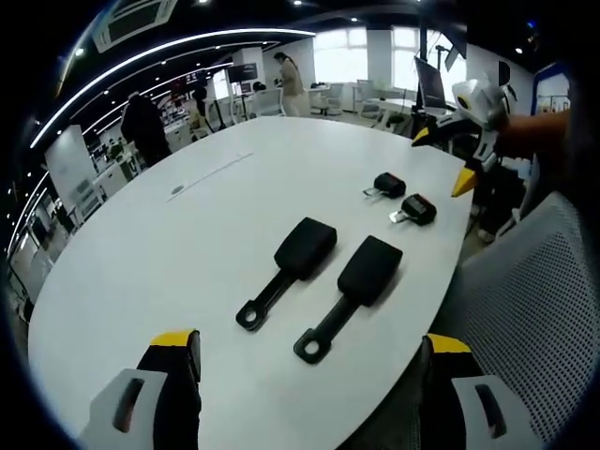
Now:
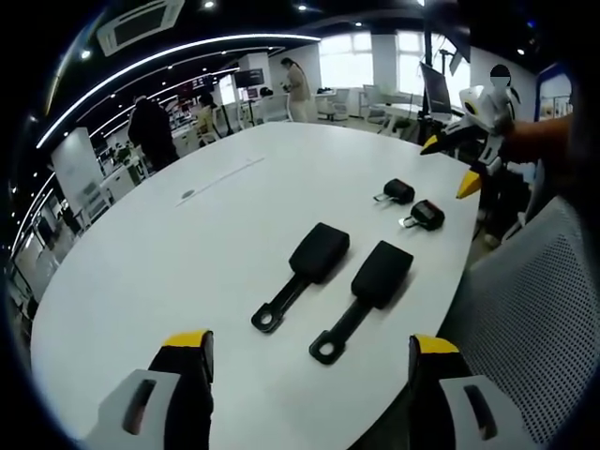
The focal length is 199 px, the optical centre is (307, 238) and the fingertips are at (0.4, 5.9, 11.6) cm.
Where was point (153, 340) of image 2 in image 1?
[143, 339]
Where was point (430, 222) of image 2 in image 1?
[421, 217]
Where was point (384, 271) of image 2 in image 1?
[372, 267]
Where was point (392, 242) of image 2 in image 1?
[381, 237]
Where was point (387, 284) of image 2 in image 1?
[375, 281]
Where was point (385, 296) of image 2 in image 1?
[373, 293]
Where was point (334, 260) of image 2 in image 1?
[320, 255]
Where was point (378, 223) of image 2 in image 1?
[367, 218]
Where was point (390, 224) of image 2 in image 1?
[380, 219]
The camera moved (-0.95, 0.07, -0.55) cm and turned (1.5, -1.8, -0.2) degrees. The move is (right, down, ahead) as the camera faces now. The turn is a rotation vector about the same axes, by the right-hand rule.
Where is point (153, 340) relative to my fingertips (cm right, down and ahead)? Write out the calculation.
In image 1: (143, 339)
Lens distortion: too large to triangulate
Depth ≈ 18.0 cm
Right of the camera ≈ -20.8 cm
Down from the camera ≈ 13.8 cm
Offset = (right, down, depth) − fingertips = (-20.8, 13.8, 18.0) − (0.4, 5.9, 11.6) = (-21.2, 7.9, 6.4) cm
Is that point where the fingertips would close? no
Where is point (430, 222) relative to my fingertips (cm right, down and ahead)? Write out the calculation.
In image 1: (421, 217)
Lens distortion: too large to triangulate
Depth ≈ 27.2 cm
Right of the camera ≈ 19.5 cm
Down from the camera ≈ -2.5 cm
Offset = (right, down, depth) − fingertips = (19.5, -2.5, 27.2) − (0.4, 5.9, 11.6) = (19.1, -8.4, 15.6) cm
Is that point where the fingertips would close? no
